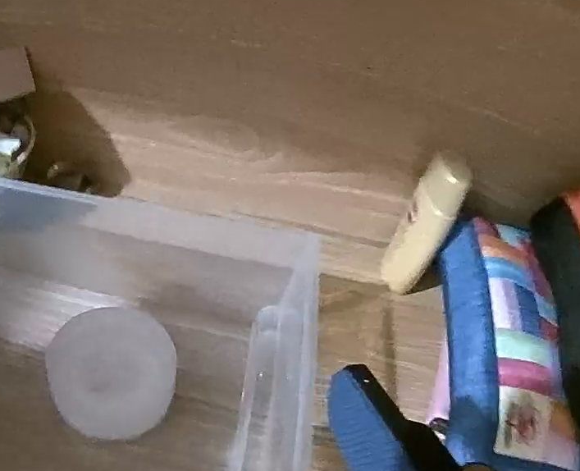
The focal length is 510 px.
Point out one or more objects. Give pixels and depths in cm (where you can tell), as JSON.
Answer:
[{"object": "clear plastic bin", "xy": [282, 317]}, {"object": "cream tube", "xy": [426, 226], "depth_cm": 31.7}, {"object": "blue patchwork pouch", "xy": [512, 349], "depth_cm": 25.7}, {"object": "white round jar", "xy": [111, 384], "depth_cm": 22.2}]

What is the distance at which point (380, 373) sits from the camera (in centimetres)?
30.8

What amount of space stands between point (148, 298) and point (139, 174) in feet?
0.356

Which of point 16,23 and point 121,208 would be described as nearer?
point 121,208

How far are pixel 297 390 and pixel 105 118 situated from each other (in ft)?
0.776

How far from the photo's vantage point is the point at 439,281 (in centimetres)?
38.2

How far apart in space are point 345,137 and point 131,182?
0.161m

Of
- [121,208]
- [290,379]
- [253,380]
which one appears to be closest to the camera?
[290,379]

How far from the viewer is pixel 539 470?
0.747 ft

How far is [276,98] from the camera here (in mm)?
319

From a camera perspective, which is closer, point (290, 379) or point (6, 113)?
point (290, 379)

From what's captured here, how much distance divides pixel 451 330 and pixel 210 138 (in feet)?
0.660

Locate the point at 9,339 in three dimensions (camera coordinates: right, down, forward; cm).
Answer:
(-15.7, 6.1, 25.2)

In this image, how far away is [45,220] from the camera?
0.835 feet

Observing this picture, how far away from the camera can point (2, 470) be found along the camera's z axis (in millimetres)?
200

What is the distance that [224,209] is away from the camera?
379 millimetres

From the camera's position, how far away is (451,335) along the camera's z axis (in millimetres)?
287

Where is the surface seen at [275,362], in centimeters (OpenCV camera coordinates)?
(-0.6, 6.7, 26.6)
